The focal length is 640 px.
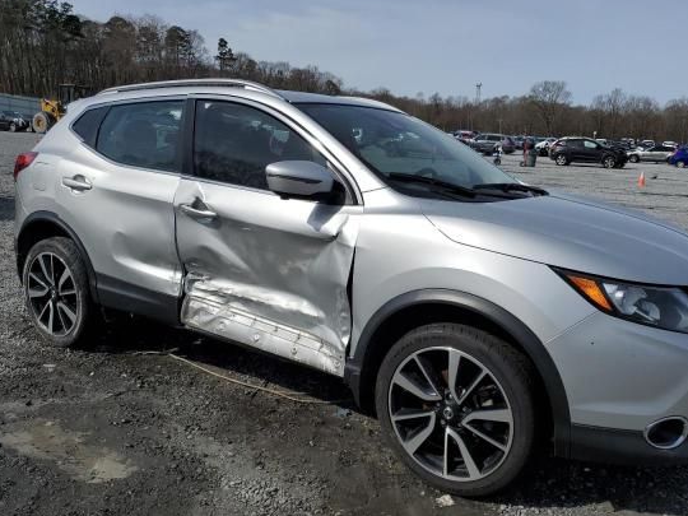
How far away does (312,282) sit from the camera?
10.6 ft

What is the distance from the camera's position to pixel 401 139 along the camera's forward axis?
3.70m

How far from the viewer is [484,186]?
354 centimetres

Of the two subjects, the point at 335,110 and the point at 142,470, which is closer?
the point at 142,470

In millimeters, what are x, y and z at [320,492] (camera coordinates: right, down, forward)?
(-109, 1083, 2933)

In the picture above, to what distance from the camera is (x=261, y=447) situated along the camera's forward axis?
3326 millimetres

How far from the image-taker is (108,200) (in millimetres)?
4093

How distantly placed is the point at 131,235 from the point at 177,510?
5.96 ft

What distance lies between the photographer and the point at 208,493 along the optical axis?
9.51ft

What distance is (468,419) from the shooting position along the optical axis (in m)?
2.79

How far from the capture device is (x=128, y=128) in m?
4.24

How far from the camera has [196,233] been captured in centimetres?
365

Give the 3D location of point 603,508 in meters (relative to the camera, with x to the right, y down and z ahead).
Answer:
(1.18, 1.14, 2.85)

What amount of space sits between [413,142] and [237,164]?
103cm

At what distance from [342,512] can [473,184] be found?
1849 millimetres

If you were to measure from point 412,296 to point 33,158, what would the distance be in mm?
3201

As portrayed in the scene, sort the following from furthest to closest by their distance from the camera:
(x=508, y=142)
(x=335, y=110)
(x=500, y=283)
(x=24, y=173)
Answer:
(x=508, y=142) > (x=24, y=173) > (x=335, y=110) > (x=500, y=283)

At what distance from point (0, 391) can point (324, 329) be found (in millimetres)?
2124

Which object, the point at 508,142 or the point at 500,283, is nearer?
the point at 500,283

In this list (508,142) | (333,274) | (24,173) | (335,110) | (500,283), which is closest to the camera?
(500,283)

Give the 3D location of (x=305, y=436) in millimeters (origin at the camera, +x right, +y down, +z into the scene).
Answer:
(-210, 967, 3452)

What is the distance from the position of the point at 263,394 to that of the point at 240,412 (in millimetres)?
262

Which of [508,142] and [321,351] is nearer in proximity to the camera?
[321,351]
